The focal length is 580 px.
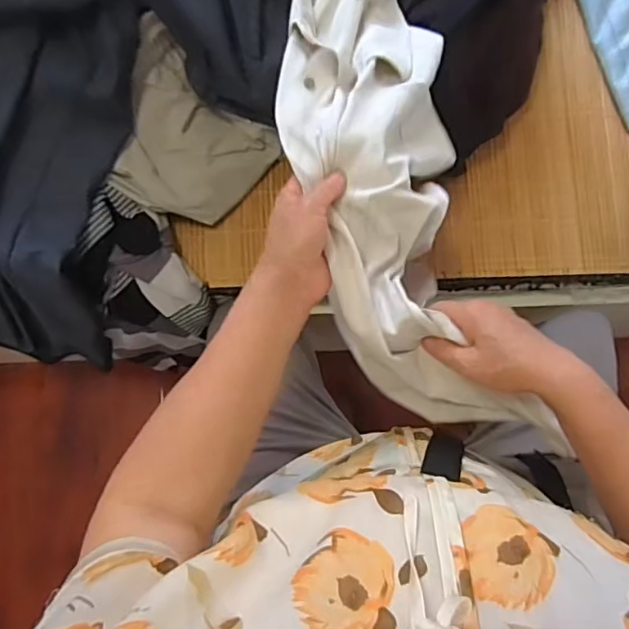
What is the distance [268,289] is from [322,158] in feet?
0.403

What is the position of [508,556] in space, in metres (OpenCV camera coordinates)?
(0.113, 0.141, 0.317)

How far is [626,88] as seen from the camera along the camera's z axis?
2.516 ft

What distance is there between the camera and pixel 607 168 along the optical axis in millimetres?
753

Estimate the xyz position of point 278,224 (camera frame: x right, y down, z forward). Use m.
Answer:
(-0.026, -0.069, 0.469)

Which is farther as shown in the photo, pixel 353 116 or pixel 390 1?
pixel 390 1

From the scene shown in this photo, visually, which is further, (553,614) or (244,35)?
(244,35)

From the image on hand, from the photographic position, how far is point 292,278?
46.6cm

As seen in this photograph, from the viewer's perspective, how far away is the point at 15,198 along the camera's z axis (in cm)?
65.1

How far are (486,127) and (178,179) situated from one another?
0.367 meters

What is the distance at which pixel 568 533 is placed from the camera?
33.4cm

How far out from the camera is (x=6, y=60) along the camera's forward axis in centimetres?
63.4

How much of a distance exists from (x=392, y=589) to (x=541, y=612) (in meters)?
0.078

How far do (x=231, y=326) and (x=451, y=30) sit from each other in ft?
1.443

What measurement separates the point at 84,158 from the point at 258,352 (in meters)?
0.360

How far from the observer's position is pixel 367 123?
50.4cm

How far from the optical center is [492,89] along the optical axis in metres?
0.689

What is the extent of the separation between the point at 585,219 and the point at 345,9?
15.23 inches

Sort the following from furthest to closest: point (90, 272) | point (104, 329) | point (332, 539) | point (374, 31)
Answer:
point (104, 329)
point (90, 272)
point (374, 31)
point (332, 539)

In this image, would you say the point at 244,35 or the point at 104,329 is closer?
the point at 244,35

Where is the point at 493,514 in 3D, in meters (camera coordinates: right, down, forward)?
(0.112, 0.125, 0.343)

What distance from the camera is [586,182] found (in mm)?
751

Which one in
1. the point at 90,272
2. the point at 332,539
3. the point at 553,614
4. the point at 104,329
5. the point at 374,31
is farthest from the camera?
the point at 104,329
